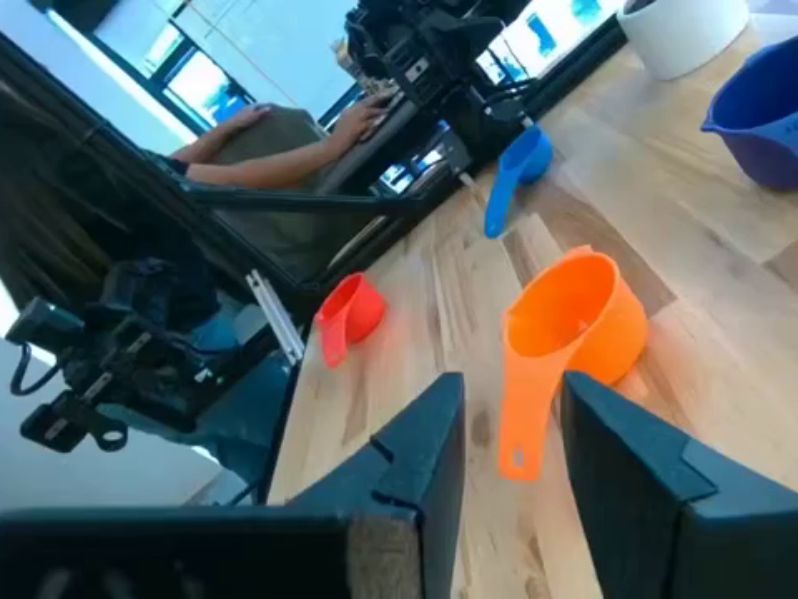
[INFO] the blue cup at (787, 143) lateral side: Right.
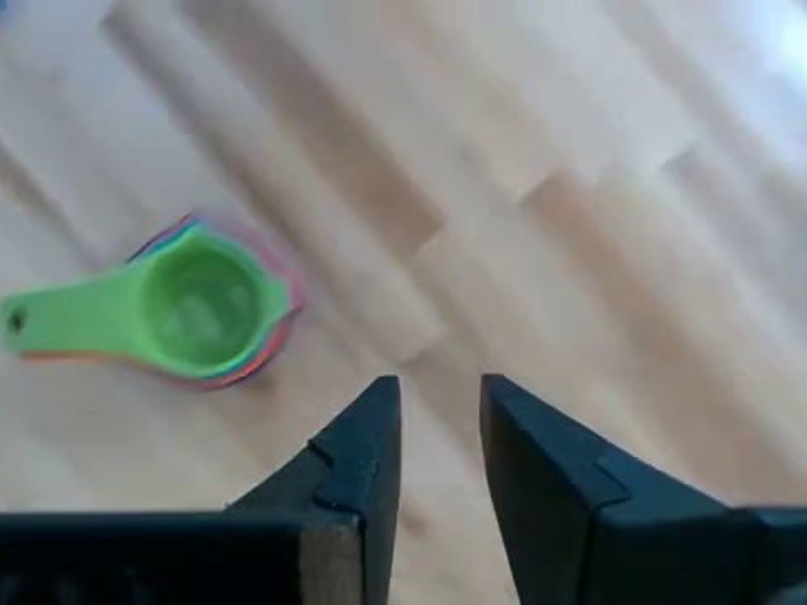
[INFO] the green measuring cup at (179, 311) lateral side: Left.
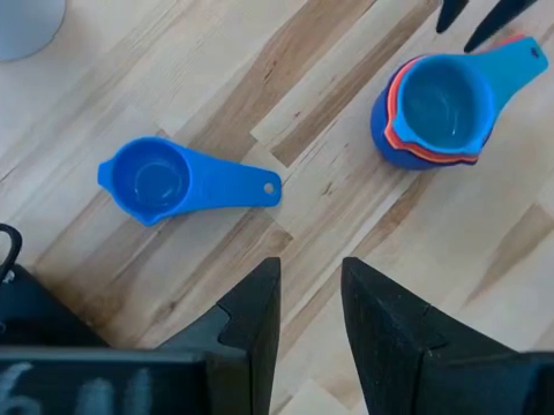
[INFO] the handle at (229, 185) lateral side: Left.
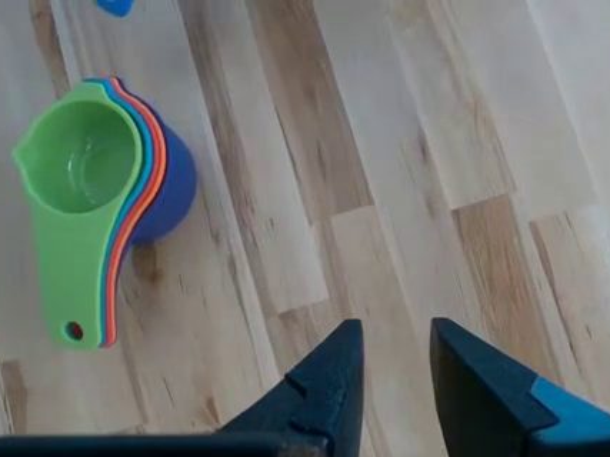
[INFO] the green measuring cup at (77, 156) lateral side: Left.
